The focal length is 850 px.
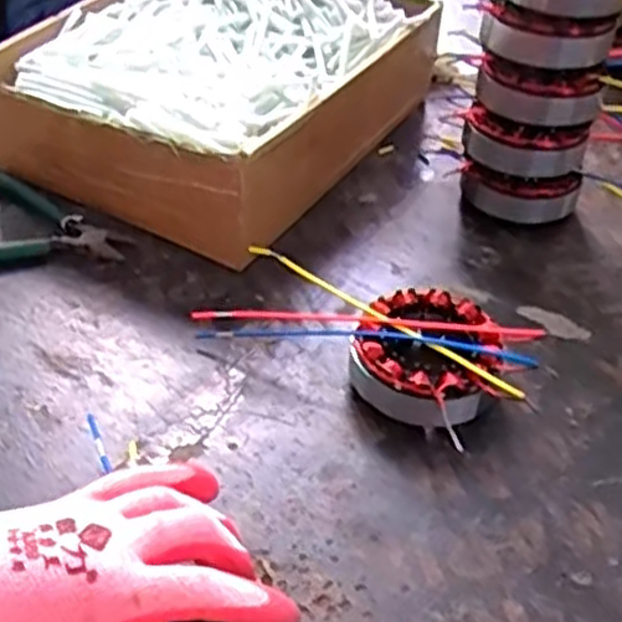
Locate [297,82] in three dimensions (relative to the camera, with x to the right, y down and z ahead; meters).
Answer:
(-0.010, -0.170, 0.634)

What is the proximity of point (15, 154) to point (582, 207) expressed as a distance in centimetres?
43.8

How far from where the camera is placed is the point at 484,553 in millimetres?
431

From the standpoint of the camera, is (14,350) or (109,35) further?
(109,35)

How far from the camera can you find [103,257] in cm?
58.5

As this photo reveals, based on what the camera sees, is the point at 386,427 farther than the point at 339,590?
Yes

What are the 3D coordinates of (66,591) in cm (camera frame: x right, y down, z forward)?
(-8.9, 10.2, 30.6)

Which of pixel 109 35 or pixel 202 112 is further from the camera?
pixel 109 35

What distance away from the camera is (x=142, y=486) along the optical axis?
1.198 ft

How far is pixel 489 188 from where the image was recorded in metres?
0.628

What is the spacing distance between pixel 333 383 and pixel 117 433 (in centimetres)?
13.0

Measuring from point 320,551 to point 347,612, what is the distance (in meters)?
0.034

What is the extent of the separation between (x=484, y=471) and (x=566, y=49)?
0.929 ft

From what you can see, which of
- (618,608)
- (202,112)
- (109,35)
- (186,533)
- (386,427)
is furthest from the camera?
(109,35)

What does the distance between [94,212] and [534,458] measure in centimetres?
35.7

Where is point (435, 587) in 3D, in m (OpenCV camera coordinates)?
(0.060, 0.134, 0.414)

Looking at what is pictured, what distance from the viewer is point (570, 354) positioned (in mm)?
542

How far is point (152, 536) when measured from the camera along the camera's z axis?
0.336m

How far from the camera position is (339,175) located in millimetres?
667

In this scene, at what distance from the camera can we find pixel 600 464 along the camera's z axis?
47.4 cm

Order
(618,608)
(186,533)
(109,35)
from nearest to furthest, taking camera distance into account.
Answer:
(186,533), (618,608), (109,35)

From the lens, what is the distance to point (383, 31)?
68.4 cm

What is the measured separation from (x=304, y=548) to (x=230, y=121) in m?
0.293
